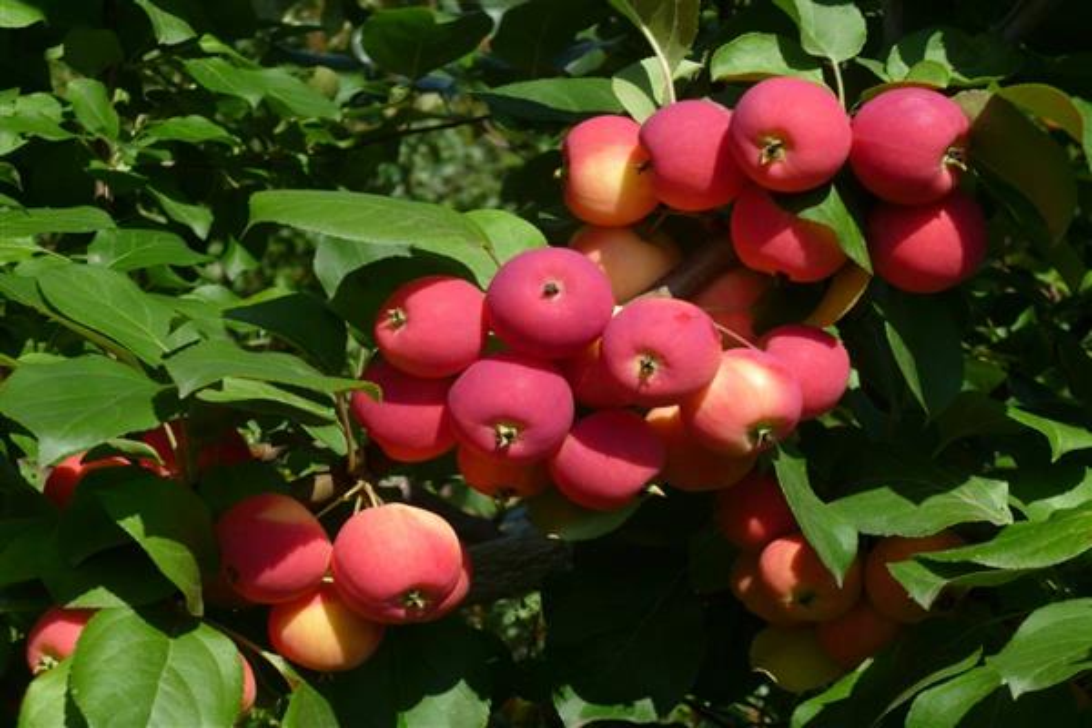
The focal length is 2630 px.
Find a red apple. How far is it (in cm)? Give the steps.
Position in the image: (790, 133)
Edges: (732, 119), (849, 150)
Size in pixels = √((849 - 732)² + (150 - 119)²) = 121 px
Physical size ≈ 3.5 cm
Distance from the camera = focal length × physical size / size in pixels = 2630 × 3.5 / 121 = 76.1 cm
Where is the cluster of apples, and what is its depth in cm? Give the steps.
Position in the image: (788, 164)
Edges: (563, 150), (974, 201)
Size in pixels = √((974 - 563)² + (201 - 150)²) = 414 px
Physical size ≈ 12.2 cm
Distance from the camera = focal length × physical size / size in pixels = 2630 × 12.2 / 414 = 77.5 cm
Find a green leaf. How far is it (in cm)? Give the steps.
Position in the image: (379, 222)
Edges: (252, 197), (488, 246)
Size in pixels = √((488 - 252)² + (246 - 197)²) = 241 px
Physical size ≈ 7.0 cm
Distance from the camera = focal length × physical size / size in pixels = 2630 × 7.0 / 241 = 76.4 cm
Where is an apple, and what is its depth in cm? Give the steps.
Position in the image: (397, 563)
Edges: (332, 559), (463, 566)
Size in pixels = √((463 - 332)² + (566 - 559)²) = 131 px
Physical size ≈ 3.8 cm
Distance from the camera = focal length × physical size / size in pixels = 2630 × 3.8 / 131 = 76.3 cm
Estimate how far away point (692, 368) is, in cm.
74.4
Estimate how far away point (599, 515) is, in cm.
79.0
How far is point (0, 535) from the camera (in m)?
0.775
